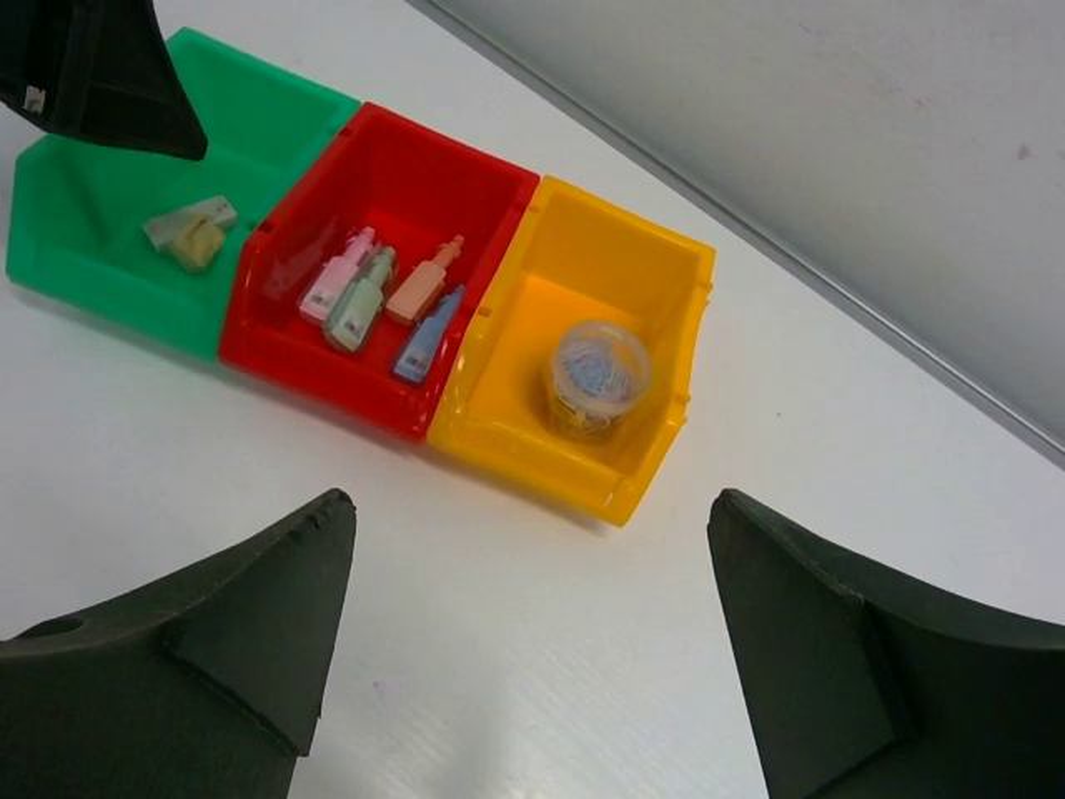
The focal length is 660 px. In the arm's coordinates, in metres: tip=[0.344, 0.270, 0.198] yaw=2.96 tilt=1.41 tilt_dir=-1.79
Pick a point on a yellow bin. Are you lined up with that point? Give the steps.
Yellow bin: at (583, 262)
Going straight down, the gripper lands at: (445, 673)
Offset right in the picture ≈ 0.071 m
Offset up in the picture ≈ 0.253 m
Picture right, in the arm's axes = (cos(yaw), sin(yaw)) = (cos(2.96), sin(2.96)) = (-0.984, 0.181)
Picture up, in the arm's axes = (-sin(yaw), cos(yaw)) = (-0.181, -0.984)
Move = offset right × picture right + offset up × picture up = 0.071 × (-0.984, 0.181) + 0.253 × (-0.181, -0.984) = (-0.116, -0.236) m
Goal = tip + move = (0.344, 0.270) + (-0.116, -0.236) = (0.228, 0.034) m
Length of the move = √((-0.116)² + (-0.236)²) = 0.263 m
Lined up (within 0.02 m)? 0.263 ≥ 0.02, so no
